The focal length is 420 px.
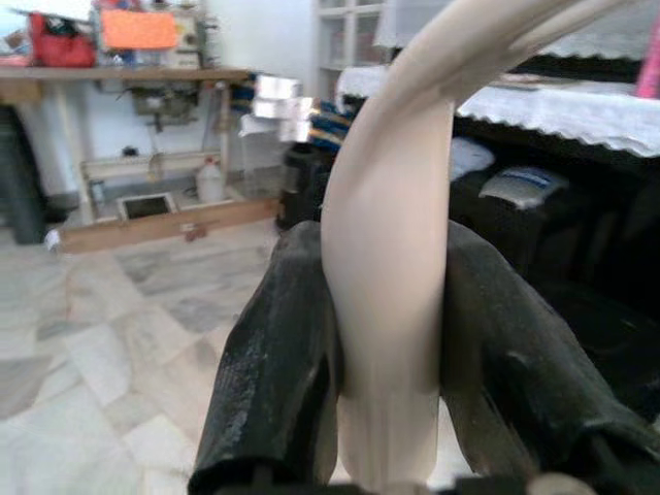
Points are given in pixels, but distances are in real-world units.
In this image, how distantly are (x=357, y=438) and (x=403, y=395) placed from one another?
0.01 metres

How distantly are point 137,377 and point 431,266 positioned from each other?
1206 millimetres

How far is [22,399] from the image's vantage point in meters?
1.02

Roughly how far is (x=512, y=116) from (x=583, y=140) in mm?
215

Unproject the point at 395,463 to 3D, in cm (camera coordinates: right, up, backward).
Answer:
(1.3, -4.6, -8.5)

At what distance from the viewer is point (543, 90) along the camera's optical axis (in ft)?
3.69

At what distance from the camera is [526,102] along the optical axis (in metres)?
1.17

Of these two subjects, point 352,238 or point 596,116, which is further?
point 596,116

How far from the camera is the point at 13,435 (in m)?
0.93

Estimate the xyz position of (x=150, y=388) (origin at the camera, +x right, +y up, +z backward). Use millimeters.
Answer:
(-465, -382, -1060)

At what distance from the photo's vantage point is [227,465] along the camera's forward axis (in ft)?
0.25

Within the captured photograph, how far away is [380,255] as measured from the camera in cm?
6.5

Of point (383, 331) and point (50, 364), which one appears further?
point (50, 364)

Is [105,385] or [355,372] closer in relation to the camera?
[355,372]

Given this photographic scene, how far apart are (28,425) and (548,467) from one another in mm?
1208

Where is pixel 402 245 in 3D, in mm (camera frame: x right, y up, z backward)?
(11, -1, -64)

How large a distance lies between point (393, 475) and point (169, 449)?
100.3 centimetres

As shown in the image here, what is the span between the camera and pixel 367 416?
0.08 m

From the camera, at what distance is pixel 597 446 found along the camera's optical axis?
78 mm

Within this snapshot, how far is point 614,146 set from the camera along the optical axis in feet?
3.30

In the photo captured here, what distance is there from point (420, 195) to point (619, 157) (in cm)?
120.1
